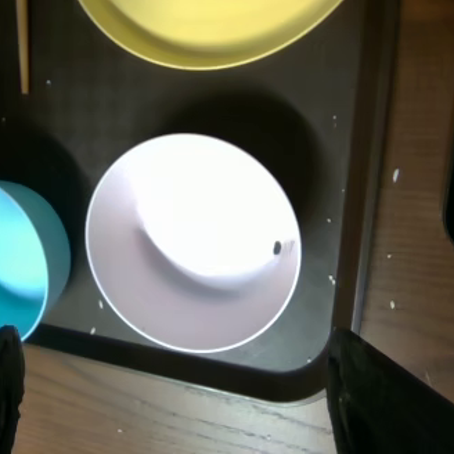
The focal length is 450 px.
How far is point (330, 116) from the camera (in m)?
0.248
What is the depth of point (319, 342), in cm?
27.2
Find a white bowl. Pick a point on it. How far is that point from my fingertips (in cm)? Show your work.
Where the fingertips would meet: at (168, 367), depth ≈ 9.5 cm
White bowl: at (195, 247), depth ≈ 28.6 cm
Ahead = object depth − fingertip depth = 28.6 − 9.5 = 19.1 cm
Right of the fingertips ≈ 1.7 cm
Down from the fingertips ≈ -0.7 cm
Straight-line distance = √(ahead² + right² + down²) = √(19.1² + 1.7² + (-0.7)²) = 19.2 cm
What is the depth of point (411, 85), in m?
0.234
